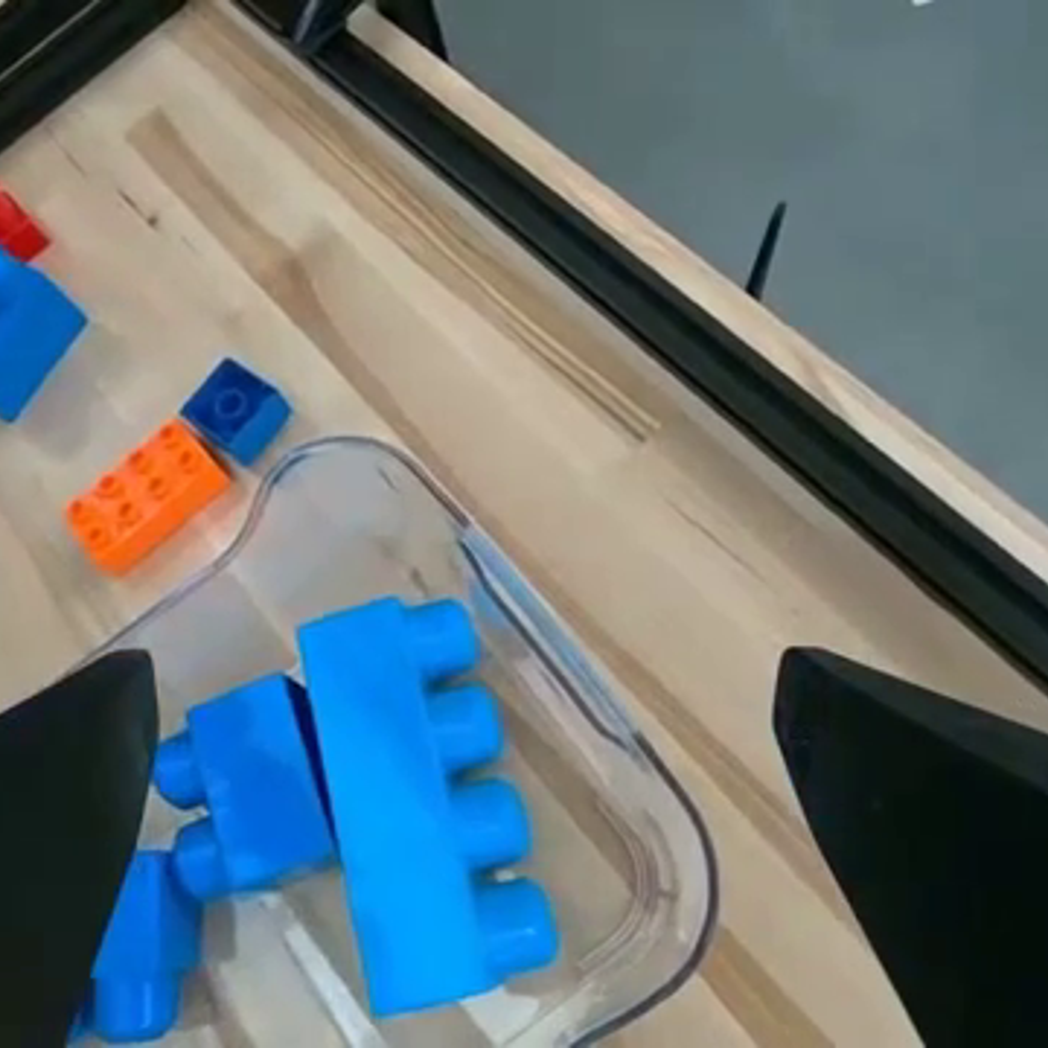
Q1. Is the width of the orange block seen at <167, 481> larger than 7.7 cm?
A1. no

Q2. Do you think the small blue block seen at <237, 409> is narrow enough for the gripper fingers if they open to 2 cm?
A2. no

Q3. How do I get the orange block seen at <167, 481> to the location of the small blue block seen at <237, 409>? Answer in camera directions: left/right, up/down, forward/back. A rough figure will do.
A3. right: 3 cm, up: 3 cm, forward: 1 cm

